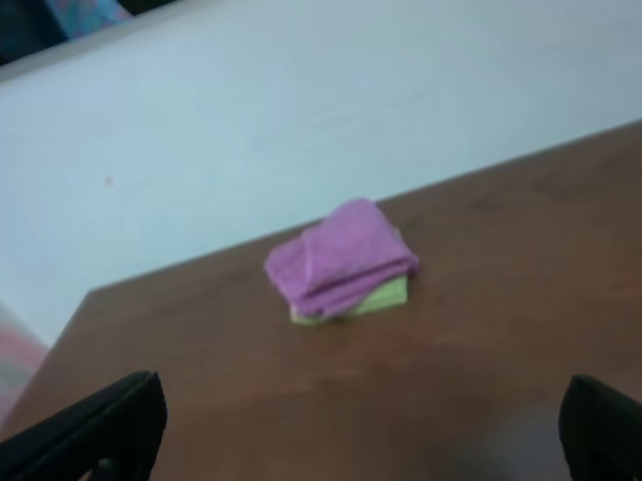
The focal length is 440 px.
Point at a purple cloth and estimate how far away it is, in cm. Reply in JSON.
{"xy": [347, 254], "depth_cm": 49.5}
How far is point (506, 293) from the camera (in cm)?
50.5
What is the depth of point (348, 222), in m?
0.55
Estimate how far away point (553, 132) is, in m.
0.73
